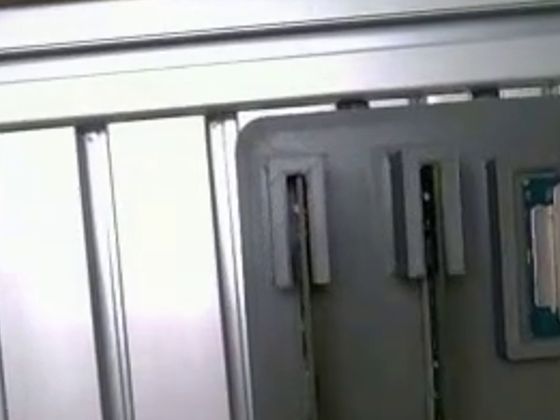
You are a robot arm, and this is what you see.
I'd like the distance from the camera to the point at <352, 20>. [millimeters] 264 mm
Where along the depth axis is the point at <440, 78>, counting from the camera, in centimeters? 26.2 cm
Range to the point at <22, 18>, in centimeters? 26.1 cm
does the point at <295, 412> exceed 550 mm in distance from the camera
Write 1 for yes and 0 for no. 0
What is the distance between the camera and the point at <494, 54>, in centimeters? 26.3 cm
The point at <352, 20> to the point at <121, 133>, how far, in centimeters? 7.8 cm
